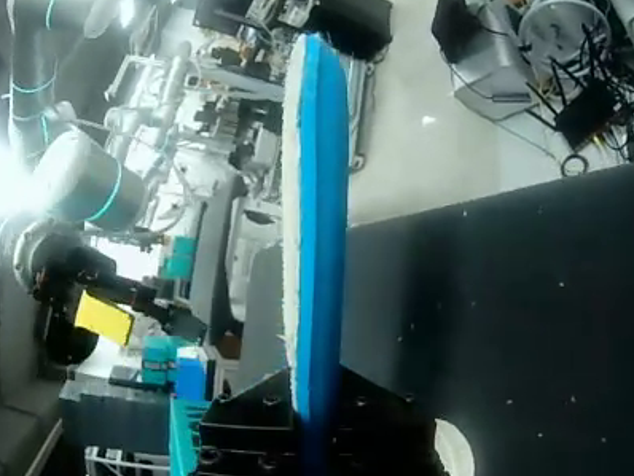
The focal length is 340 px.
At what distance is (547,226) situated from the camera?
173mm

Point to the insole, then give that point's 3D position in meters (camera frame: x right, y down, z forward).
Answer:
(316, 300), at (0.000, 0.014, 0.074)

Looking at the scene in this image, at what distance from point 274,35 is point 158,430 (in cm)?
233.9

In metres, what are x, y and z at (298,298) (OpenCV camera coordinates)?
(-0.004, 0.014, 0.075)

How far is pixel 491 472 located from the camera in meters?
0.16

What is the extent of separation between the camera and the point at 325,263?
0.238 ft

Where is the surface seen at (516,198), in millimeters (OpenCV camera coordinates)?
(135, -28, 199)

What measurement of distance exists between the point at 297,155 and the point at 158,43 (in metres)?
5.11

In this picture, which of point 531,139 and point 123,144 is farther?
point 123,144

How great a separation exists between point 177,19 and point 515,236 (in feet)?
17.43

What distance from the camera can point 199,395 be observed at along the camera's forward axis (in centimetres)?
125.1

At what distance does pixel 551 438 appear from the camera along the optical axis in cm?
13.2

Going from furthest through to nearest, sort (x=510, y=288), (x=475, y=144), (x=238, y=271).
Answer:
(x=238, y=271) → (x=475, y=144) → (x=510, y=288)

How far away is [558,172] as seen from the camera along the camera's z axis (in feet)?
2.41

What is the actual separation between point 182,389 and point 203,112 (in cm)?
266.0

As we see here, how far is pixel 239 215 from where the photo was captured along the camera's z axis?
4.282 ft

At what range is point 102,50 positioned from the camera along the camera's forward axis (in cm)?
287.5

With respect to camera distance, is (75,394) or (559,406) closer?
(559,406)
